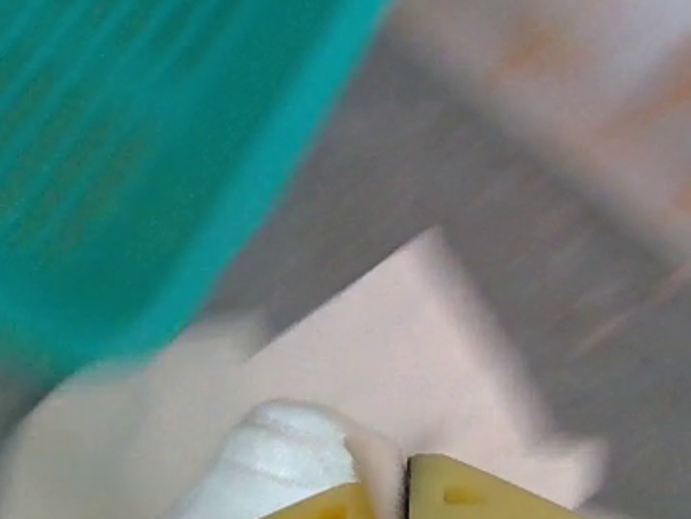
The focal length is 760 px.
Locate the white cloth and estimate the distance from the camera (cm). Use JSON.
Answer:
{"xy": [358, 375], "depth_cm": 37.5}

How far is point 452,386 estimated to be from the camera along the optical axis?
0.39 metres

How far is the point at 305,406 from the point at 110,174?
0.450 feet

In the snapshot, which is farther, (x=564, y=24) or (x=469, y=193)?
(x=469, y=193)

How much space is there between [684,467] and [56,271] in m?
0.36

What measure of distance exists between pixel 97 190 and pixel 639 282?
0.31m

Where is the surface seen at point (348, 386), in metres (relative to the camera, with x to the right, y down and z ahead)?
(0.002, 0.061, 0.372)

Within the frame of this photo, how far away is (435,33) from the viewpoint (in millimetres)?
427

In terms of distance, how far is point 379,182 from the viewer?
0.40m

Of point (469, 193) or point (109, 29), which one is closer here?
point (109, 29)

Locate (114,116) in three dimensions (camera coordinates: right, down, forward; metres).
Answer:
(-0.106, -0.066, 0.351)

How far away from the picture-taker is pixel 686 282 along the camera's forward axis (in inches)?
18.36

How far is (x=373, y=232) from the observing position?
39.3 cm

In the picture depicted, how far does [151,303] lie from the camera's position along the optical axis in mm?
242

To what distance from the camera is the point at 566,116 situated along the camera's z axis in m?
0.44

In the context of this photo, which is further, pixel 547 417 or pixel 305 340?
pixel 547 417

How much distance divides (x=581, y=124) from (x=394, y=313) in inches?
6.53

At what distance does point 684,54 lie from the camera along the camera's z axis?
36.5 centimetres
